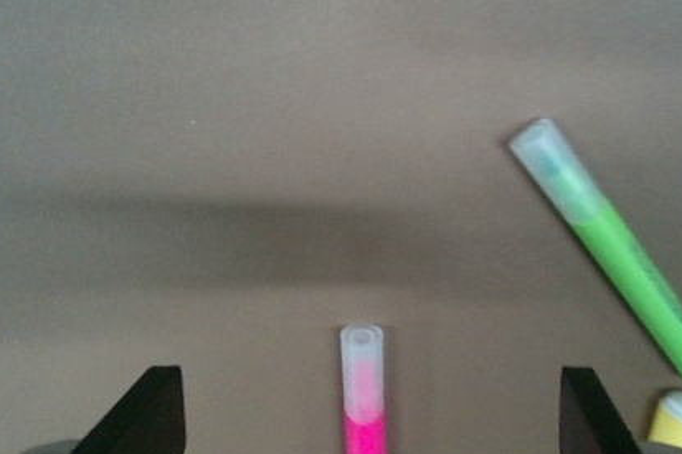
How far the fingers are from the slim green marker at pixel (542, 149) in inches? 3.8 in in a straight line.
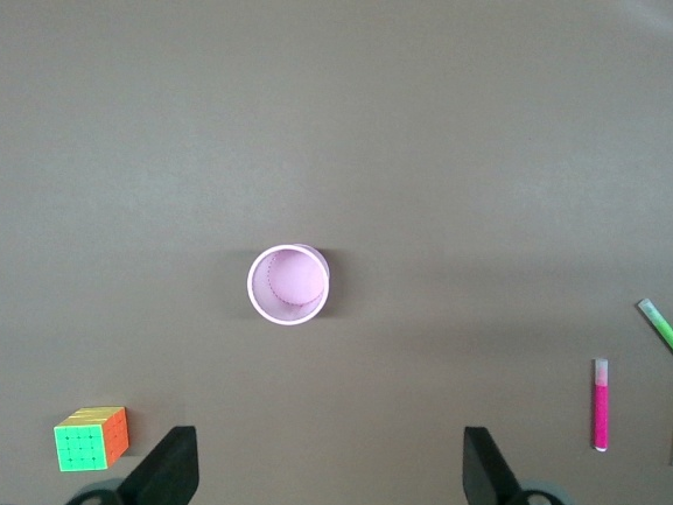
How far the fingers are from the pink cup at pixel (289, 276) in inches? 17.3 in in a straight line.
